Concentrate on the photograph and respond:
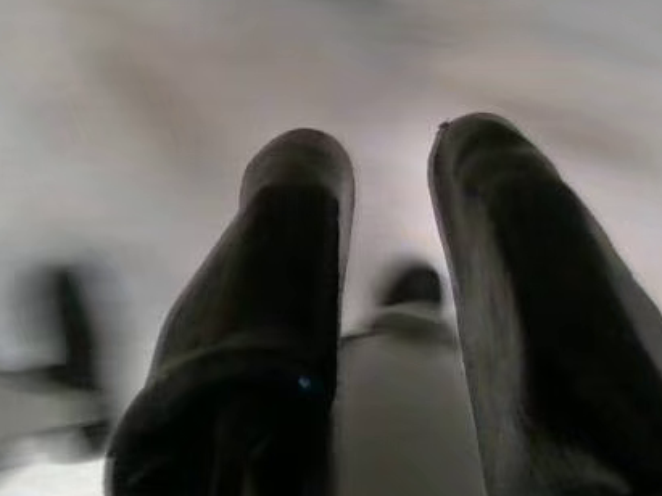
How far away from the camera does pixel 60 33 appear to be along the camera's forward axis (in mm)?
646

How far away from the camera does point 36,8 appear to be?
64.8 centimetres

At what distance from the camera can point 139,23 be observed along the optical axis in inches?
25.14

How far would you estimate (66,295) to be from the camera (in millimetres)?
641

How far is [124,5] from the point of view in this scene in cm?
64.0

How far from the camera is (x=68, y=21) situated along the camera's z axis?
2.117 ft

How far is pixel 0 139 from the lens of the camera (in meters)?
0.66

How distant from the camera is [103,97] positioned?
644 mm
